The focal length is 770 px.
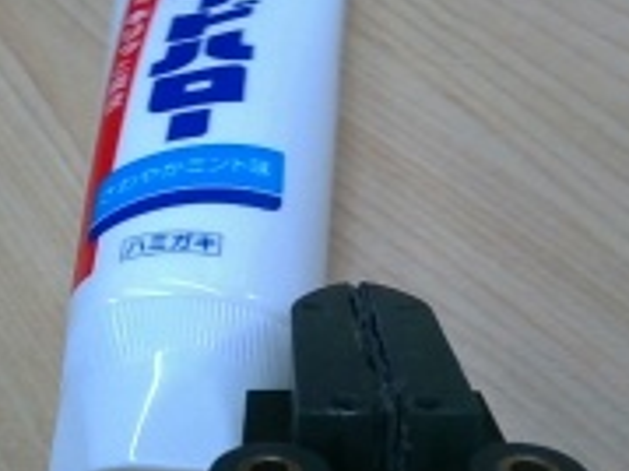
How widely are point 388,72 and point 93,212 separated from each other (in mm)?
77

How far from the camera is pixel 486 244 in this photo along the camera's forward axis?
14.9 cm

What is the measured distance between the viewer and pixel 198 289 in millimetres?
119

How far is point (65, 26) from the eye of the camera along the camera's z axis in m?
0.201

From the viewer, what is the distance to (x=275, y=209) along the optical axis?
131 millimetres

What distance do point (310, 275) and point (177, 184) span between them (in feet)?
0.092

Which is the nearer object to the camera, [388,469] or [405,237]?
[388,469]

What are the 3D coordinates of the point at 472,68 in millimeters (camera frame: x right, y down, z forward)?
(35, -37, 175)

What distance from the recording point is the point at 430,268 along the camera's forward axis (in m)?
0.147

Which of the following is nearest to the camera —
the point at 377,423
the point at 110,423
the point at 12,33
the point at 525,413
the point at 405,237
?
the point at 377,423

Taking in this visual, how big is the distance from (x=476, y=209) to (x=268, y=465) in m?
0.095

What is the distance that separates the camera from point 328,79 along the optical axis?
0.156 meters

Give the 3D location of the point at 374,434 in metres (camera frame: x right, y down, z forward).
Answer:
(0.006, 0.020, 0.075)

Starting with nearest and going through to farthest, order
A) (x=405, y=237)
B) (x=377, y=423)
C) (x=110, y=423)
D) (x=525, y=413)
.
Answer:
(x=377, y=423)
(x=110, y=423)
(x=525, y=413)
(x=405, y=237)

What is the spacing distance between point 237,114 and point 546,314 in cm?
6.7

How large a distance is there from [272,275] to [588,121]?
0.081 metres

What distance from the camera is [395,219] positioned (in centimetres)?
15.4

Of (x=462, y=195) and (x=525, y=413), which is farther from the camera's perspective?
(x=462, y=195)

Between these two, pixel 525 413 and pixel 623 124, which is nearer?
pixel 525 413

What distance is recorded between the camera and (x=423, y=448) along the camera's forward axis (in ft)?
0.242

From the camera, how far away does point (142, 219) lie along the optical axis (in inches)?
5.08

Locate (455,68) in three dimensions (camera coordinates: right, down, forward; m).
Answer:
(0.031, -0.037, 0.176)
